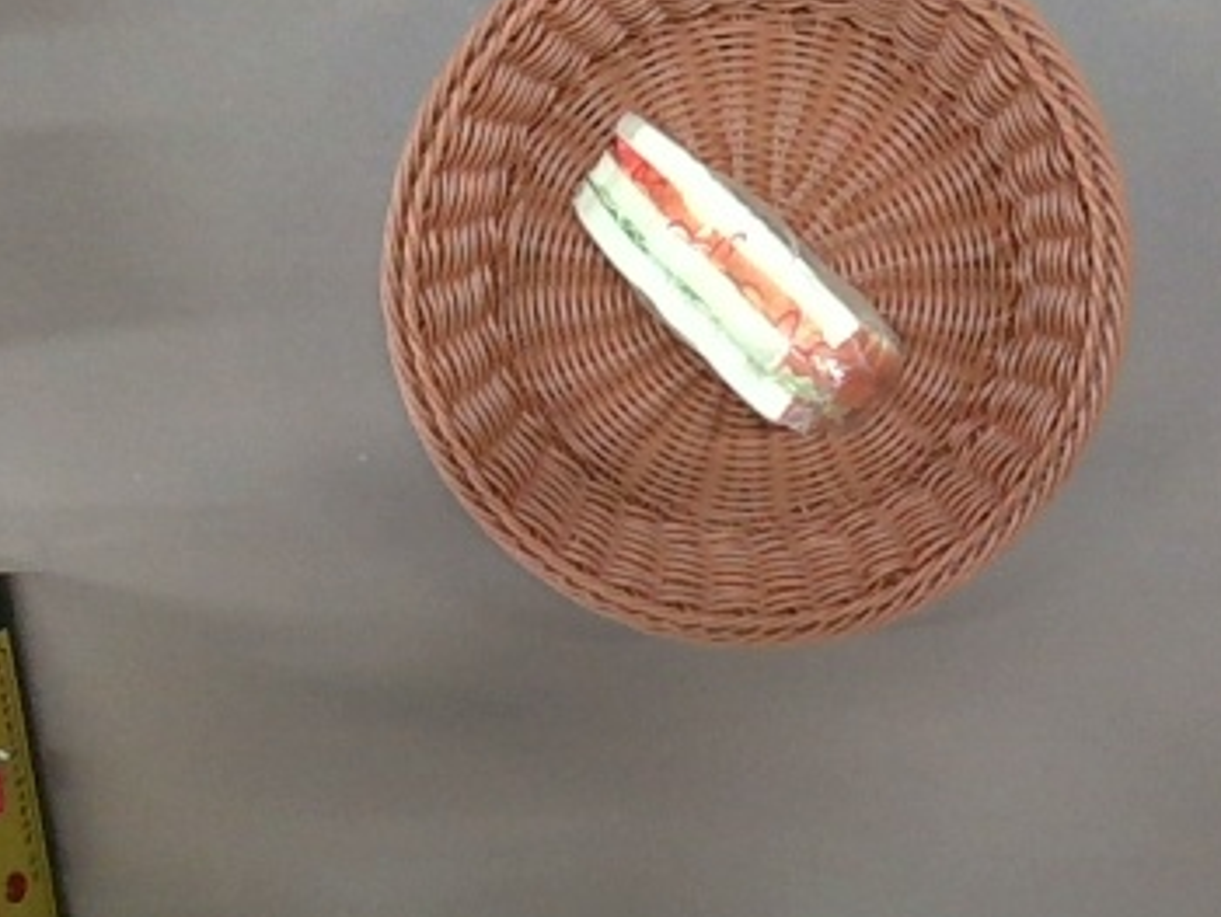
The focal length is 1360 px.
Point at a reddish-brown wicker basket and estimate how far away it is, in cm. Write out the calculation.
Pixel: (825, 50)
Edge pixels: (428, 105), (1086, 434)
Apparent size = √((1086 − 428)² + (434 − 105)²) = 736 px
Physical size ≈ 28.8 cm
Depth = focal length × physical size / apparent size = 1360 × 28.8 / 736 = 53.2 cm
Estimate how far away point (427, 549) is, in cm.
62.0
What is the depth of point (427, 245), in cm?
53.4
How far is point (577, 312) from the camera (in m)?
0.577
